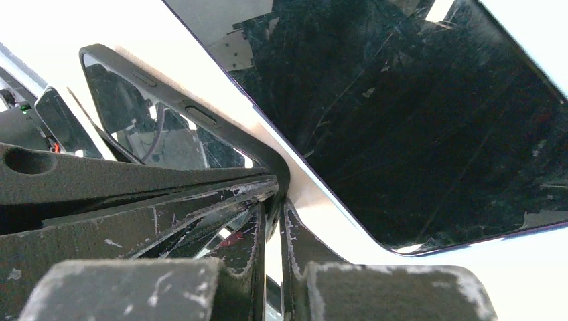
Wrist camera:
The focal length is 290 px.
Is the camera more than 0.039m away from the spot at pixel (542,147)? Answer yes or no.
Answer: yes
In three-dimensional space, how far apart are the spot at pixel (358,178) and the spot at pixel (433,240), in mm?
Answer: 31
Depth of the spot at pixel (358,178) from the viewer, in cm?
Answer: 9.7
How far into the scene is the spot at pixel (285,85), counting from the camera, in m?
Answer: 0.095
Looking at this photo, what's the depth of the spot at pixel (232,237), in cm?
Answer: 9.2
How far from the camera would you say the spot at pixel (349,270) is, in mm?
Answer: 34
